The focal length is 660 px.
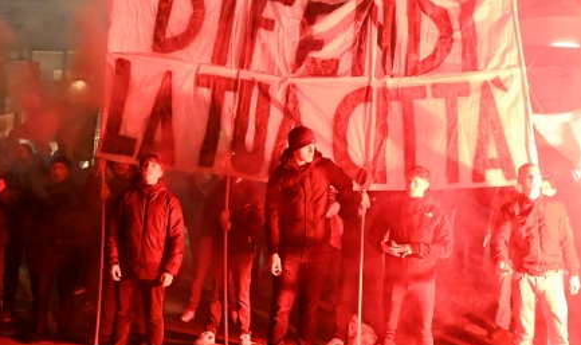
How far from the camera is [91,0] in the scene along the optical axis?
12013 millimetres

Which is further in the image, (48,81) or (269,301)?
(48,81)

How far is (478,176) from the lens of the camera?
6.30 metres

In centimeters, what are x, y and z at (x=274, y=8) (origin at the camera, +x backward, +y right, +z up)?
(-685, -16, 169)

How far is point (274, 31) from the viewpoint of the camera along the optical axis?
22.2ft

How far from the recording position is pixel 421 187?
5.72 m

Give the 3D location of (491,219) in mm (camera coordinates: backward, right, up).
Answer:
(-7573, 2342, -546)

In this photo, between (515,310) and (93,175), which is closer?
(515,310)

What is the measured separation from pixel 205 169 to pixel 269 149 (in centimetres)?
66

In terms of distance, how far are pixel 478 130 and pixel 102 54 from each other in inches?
251

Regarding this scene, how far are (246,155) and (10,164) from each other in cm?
283

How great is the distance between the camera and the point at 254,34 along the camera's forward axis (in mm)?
6767

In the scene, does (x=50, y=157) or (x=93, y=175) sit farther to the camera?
(x=50, y=157)

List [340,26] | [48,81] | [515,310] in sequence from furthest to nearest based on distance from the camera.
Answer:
[48,81], [340,26], [515,310]

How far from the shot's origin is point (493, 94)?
635 cm

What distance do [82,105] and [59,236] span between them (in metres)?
3.95

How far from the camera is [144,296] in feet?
18.8

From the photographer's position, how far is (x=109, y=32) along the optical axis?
6565 millimetres

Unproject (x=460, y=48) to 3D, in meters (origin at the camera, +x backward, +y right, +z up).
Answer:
(-6.54, 1.70, 1.23)

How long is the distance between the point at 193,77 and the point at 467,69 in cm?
272

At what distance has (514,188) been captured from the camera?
696 cm

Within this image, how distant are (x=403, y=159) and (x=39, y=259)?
3807 mm

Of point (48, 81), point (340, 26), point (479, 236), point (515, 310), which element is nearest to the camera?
point (515, 310)
